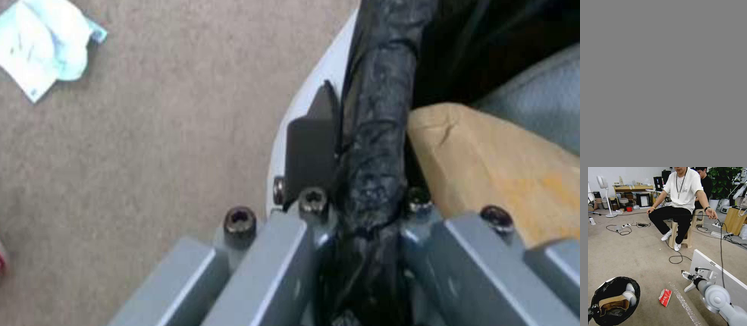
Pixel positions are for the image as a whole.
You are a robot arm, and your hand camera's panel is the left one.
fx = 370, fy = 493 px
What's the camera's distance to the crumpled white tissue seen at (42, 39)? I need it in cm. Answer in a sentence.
The distance between the camera and the crumpled white tissue seen at (42, 39) comes out to 42.8 cm.
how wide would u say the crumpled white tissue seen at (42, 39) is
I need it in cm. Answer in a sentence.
To fit around the crumpled white tissue seen at (42, 39), the fingers should spread 11.0 cm.
